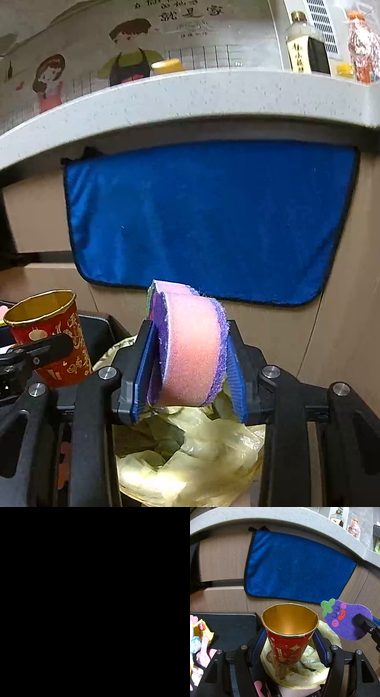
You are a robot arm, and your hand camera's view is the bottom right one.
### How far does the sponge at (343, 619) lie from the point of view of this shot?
Approx. 0.137m

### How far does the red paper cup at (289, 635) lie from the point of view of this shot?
Approx. 0.077m

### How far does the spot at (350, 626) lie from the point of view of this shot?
Approx. 0.124m

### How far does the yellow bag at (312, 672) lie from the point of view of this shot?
Approx. 0.160m

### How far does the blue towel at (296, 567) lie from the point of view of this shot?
Approx. 0.231m

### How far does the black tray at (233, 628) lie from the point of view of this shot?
Approx. 0.231m

